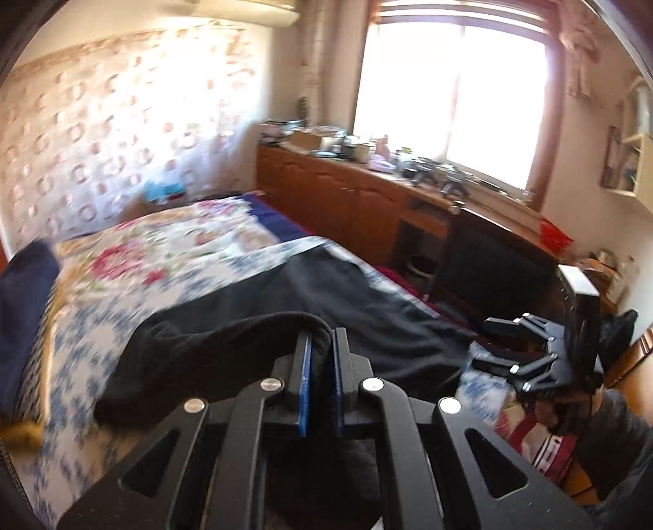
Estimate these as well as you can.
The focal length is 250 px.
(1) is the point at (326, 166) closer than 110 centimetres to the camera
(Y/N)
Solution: N
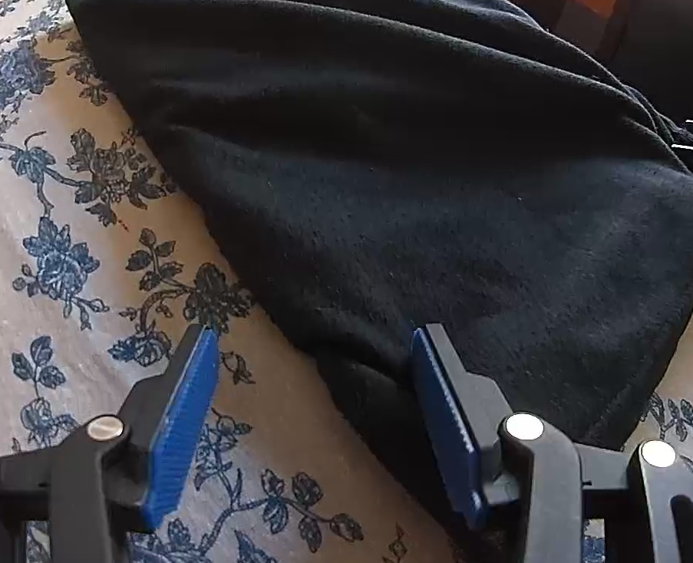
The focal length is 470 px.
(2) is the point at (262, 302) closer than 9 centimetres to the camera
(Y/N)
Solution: N
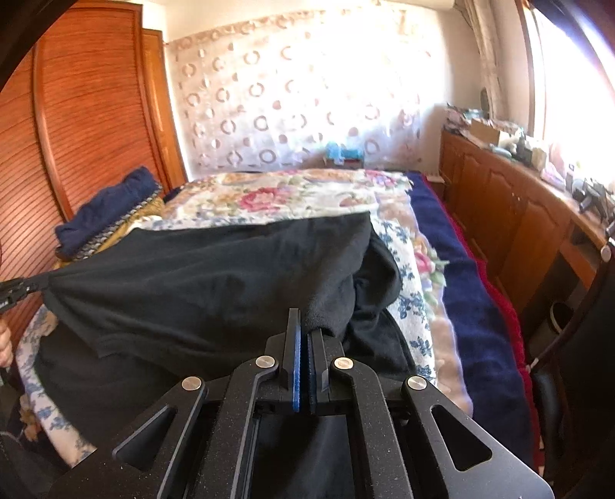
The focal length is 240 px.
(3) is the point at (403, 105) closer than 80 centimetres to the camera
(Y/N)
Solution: N
